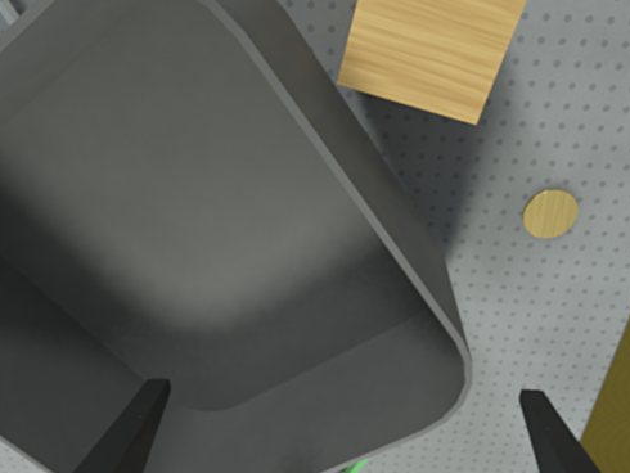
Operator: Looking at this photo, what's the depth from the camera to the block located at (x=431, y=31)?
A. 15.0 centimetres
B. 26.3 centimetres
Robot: A
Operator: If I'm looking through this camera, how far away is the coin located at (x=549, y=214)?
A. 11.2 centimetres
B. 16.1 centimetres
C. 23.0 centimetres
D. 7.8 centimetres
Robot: C
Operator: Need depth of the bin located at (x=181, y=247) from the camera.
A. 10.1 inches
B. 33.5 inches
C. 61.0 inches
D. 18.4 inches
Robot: A
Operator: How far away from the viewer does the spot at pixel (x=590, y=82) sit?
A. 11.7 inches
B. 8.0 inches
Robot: B
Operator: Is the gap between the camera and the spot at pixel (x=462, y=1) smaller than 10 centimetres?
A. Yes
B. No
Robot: B
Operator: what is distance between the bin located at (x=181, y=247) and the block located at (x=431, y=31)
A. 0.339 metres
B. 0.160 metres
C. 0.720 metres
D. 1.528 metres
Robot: B
